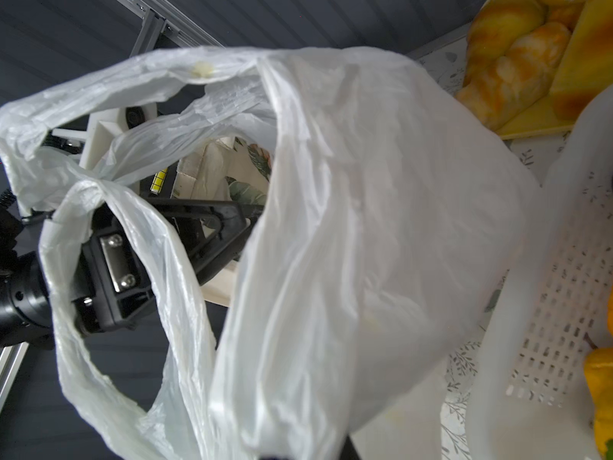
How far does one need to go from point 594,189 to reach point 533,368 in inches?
4.94

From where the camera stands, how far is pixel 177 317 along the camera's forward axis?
0.404 ft

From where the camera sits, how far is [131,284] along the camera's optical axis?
13.3 cm

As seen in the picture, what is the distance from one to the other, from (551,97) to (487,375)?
247 mm

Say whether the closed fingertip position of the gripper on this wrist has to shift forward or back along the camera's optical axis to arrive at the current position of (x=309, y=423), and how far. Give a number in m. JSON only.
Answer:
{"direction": "back", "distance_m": 0.032}

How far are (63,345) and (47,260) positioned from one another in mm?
40

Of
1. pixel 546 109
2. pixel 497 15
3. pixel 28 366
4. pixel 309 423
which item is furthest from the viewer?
pixel 28 366

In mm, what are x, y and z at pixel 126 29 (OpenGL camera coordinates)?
(-380, 398, -543)

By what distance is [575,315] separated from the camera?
0.188m

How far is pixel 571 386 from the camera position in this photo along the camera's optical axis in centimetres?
19.6

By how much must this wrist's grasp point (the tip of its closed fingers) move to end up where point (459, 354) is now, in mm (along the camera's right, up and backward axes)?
(164, -76, -180)

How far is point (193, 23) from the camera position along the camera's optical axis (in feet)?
1.921

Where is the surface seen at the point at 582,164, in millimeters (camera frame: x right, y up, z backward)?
(187, 42, -169)

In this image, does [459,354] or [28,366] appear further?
[28,366]

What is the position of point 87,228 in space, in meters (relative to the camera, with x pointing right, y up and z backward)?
(-0.111, 0.001, -0.132)

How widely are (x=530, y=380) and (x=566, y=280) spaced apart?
7.0cm

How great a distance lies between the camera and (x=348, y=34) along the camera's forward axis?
1.615 feet

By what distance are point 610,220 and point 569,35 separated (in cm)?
17.9

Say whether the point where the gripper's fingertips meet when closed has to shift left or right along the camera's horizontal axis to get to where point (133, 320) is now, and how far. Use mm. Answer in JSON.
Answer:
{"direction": "left", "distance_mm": 88}

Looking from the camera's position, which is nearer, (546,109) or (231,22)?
(546,109)

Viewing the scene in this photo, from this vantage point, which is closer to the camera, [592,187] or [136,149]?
[136,149]

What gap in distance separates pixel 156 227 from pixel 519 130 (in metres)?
0.366

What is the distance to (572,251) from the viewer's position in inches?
6.96

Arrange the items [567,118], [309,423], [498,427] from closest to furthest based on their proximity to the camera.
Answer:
1. [309,423]
2. [498,427]
3. [567,118]

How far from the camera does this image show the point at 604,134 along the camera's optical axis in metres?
0.172

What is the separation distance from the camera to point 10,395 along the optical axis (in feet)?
1.599

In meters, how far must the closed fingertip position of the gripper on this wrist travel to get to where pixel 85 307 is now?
0.124
